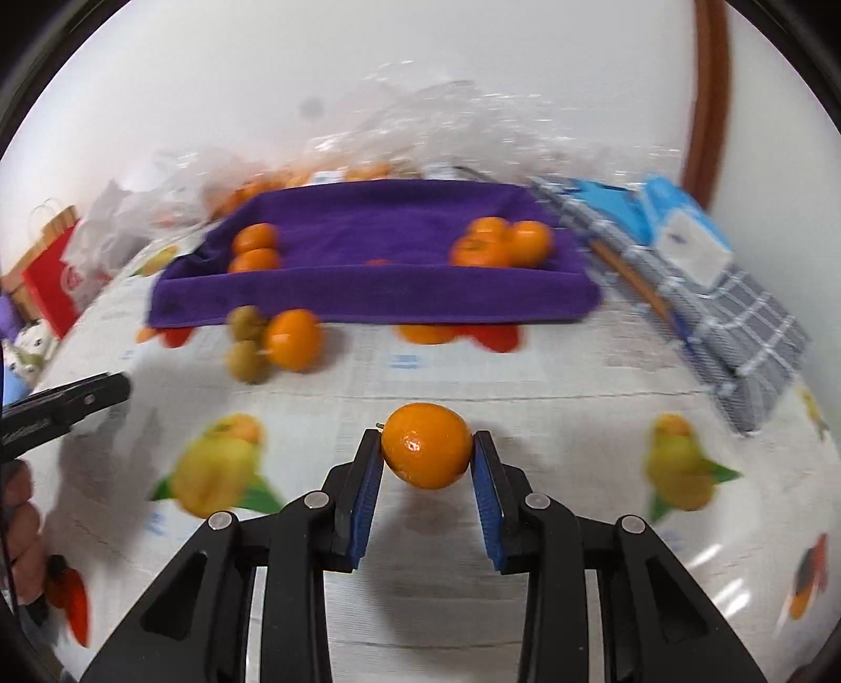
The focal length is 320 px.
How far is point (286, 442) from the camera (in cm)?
14.7
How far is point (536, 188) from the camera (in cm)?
30.2
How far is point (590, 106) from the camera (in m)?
0.361
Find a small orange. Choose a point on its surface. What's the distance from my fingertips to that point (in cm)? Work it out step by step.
Where the fingertips would meet: at (429, 446), depth ≈ 12.9 cm
Small orange: at (427, 444), depth ≈ 10.2 cm
Forward = object depth - fingertip depth = 10.2 - 12.9 = -2.7 cm
Right of the fingertips ≈ -0.1 cm
Down from the fingertips ≈ -0.8 cm
Straight-line distance = √(forward² + right² + down²) = √((-2.7)² + (-0.1)² + (-0.8)²) = 2.8 cm
